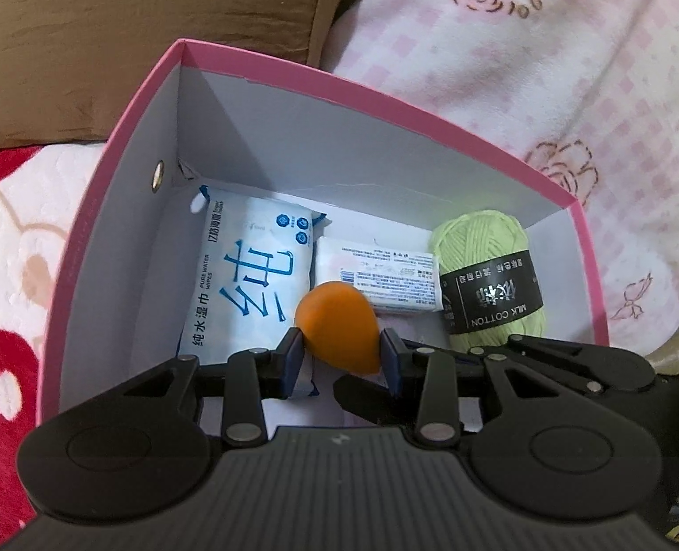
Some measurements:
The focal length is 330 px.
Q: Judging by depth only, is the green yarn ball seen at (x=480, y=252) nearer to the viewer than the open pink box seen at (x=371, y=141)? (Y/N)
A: N
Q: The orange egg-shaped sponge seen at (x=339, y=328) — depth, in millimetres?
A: about 154 millimetres
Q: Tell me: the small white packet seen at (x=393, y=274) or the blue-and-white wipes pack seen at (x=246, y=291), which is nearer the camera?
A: the blue-and-white wipes pack
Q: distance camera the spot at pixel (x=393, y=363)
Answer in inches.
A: about 4.5 inches
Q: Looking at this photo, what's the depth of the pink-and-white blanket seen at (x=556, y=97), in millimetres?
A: about 163 millimetres
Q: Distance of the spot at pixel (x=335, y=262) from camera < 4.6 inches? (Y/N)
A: N
